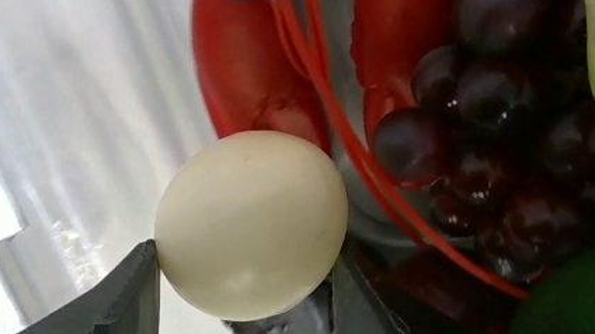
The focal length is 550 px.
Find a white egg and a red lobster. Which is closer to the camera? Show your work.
White egg: at (251, 215), depth ≈ 12.6 cm
Red lobster: at (260, 68), depth ≈ 18.0 cm
Depths: 12.6 < 18.0
Answer: white egg
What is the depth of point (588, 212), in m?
0.125
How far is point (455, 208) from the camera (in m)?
0.150
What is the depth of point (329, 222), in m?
0.127
